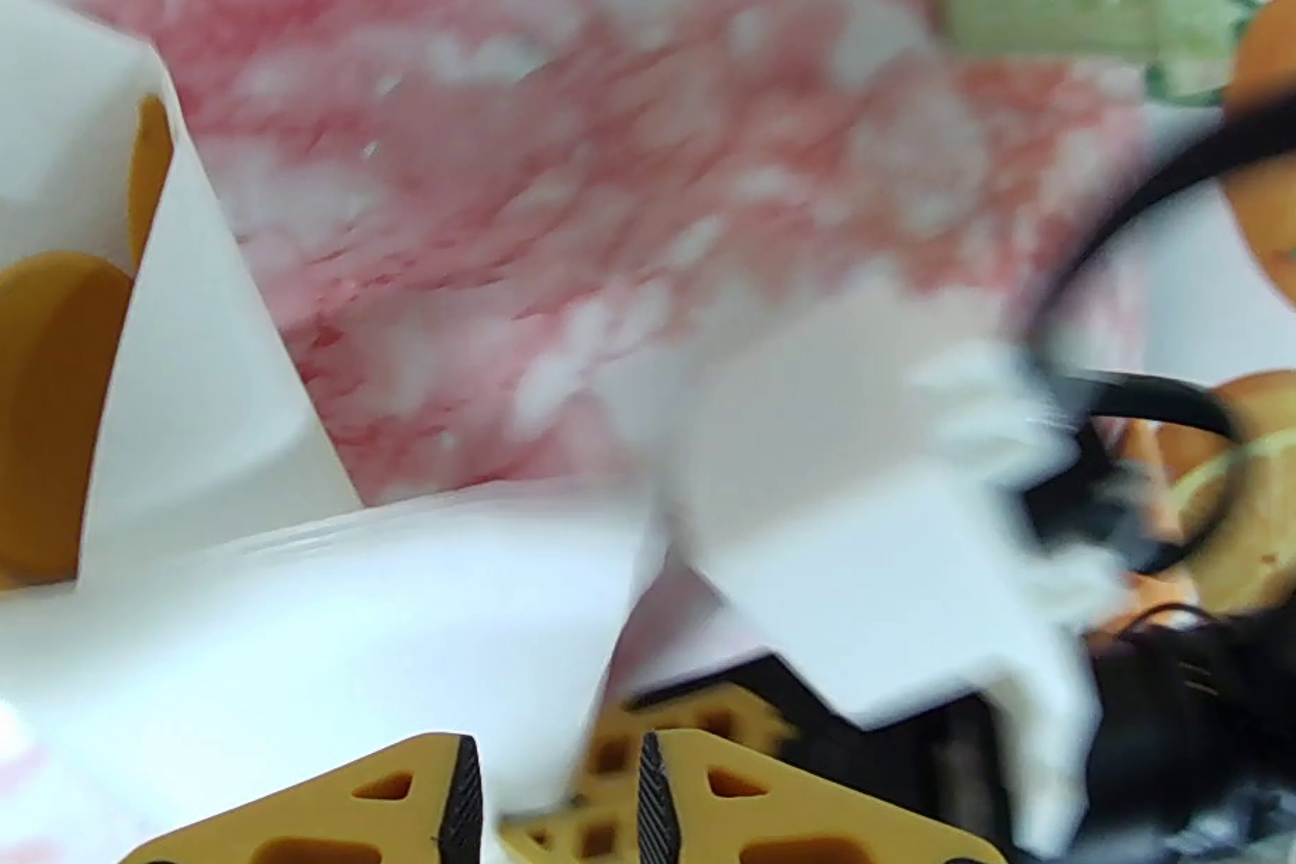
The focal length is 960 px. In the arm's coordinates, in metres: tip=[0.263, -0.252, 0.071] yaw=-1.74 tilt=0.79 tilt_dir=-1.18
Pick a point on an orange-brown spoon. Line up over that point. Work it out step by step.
Orange-brown spoon: at (26, 405)
Where the gripper would land: (249, 572)
Offset right in the picture ~ -0.032 m
Offset up in the picture ~ 0.028 m
Picture right, in the arm's axes = (cos(yaw), sin(yaw)) = (cos(-1.74), sin(-1.74)) = (-0.168, -0.986)
Picture up, in the arm's axes = (-sin(yaw), cos(yaw)) = (0.986, -0.168)
Move = offset right * picture right + offset up * picture up = -0.032 * (-0.168, -0.986) + 0.028 * (0.986, -0.168) = (0.033, 0.027) m
New position = tip + move = (0.263, -0.252) + (0.033, 0.027) = (0.296, -0.225) m
Length of the move = sqrt(0.033**2 + 0.027**2) = 0.043 m
Lined up already (within 0.02 m)? 0.043 >= 0.02, so no
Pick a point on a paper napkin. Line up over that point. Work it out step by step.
Paper napkin: at (241, 479)
Where the gripper would land: (249, 572)
Offset right in the picture ~ -0.001 m
Offset up in the picture ~ 0.015 m
Picture right, in the arm's axes = (cos(yaw), sin(yaw)) = (cos(-1.74), sin(-1.74)) = (-0.168, -0.986)
Picture up, in the arm's axes = (-sin(yaw), cos(yaw)) = (0.986, -0.168)
Move = offset right * picture right + offset up * picture up = -0.001 * (-0.168, -0.986) + 0.015 * (0.986, -0.168) = (0.015, -0.002) m
New position = tip + move = (0.263, -0.252) + (0.015, -0.002) = (0.278, -0.254) m
Length of the move = sqrt(0.015**2 + (-0.002)**2) = 0.015 m
Lined up already (within 0.02 m)? 0.015 < 0.02, so yes
